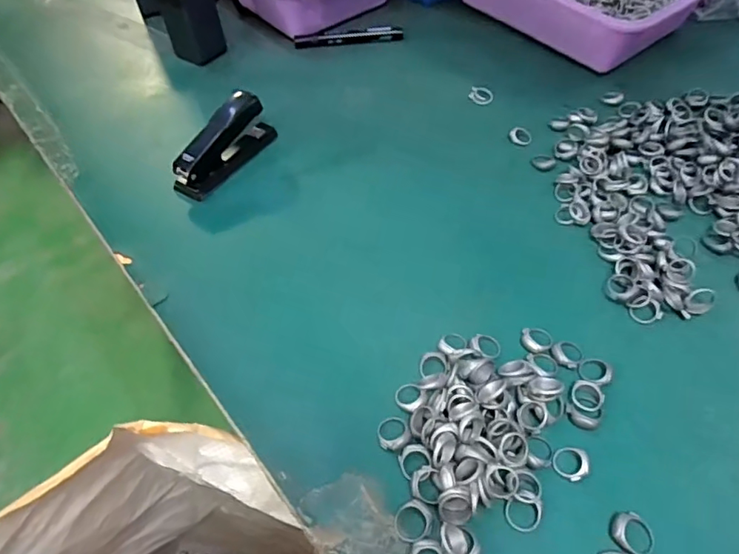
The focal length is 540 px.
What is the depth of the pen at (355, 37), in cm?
72.2
